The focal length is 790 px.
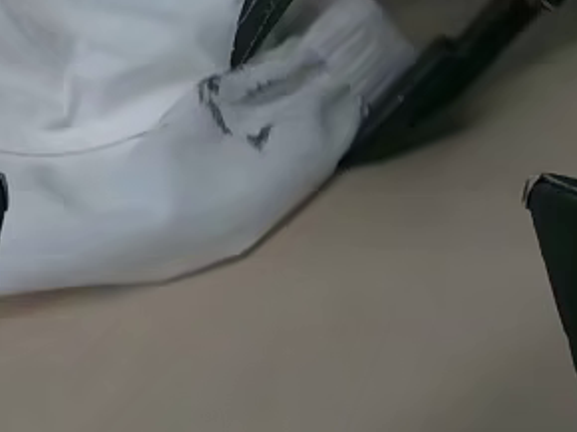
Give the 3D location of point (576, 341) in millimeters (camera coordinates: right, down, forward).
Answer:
(34, 15, 100)

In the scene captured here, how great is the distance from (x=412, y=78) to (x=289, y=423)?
4.13 inches

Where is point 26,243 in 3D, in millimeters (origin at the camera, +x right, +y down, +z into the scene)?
(-72, 8, 211)

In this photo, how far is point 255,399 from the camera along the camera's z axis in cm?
20.0

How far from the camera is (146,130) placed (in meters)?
0.23

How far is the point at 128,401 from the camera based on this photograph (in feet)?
0.65

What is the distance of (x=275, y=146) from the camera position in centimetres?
23.1

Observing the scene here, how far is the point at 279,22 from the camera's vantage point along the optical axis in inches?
9.84

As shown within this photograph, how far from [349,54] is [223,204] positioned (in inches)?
2.61

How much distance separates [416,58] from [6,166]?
0.410ft

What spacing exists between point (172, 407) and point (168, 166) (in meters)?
0.07

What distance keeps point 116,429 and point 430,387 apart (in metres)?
0.08

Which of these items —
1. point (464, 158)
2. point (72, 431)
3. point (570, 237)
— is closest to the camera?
point (570, 237)

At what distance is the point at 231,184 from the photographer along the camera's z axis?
0.22 m

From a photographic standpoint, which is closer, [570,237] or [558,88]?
[570,237]

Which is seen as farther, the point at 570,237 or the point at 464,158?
the point at 464,158

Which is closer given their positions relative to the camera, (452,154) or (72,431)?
(72,431)

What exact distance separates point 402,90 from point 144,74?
0.262 feet

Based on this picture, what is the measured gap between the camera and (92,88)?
0.786 feet

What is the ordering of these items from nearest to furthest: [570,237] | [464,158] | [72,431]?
[570,237], [72,431], [464,158]

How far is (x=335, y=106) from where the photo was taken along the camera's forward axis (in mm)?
242

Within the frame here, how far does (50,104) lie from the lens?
0.772 feet

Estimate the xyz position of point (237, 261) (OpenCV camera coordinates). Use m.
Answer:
(-0.015, 0.012, 0.219)
